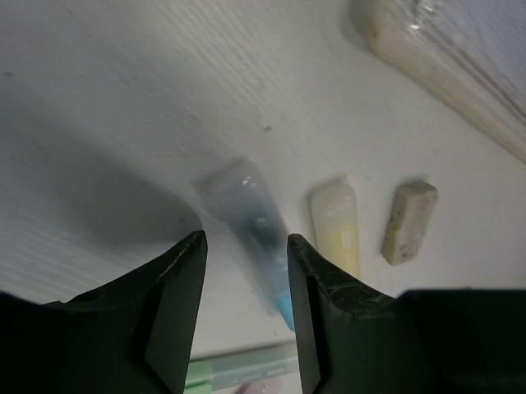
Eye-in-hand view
Which word wrongly describes where the blue highlighter seen at column 246, row 209 is relative to the grey eraser, right or left?
(A) left
(B) right
(B)

Suppose the blue highlighter seen at column 246, row 209 leans over sideways onto the yellow highlighter seen at column 337, row 226. Which side of the blue highlighter seen at column 246, row 209 should be propped, right or left, camera's view?
(A) left
(B) right
(B)

